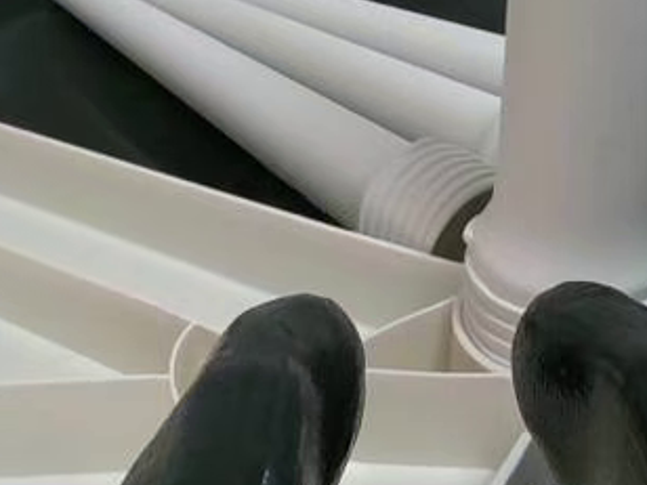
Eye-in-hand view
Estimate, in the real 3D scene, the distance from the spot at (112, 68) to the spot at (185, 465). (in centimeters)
41.0 cm
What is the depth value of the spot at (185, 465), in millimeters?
65 mm
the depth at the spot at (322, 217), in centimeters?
30.3 cm
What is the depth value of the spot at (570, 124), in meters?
0.169 m
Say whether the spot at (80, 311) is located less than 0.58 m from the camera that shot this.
yes
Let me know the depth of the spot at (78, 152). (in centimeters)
28.3 cm
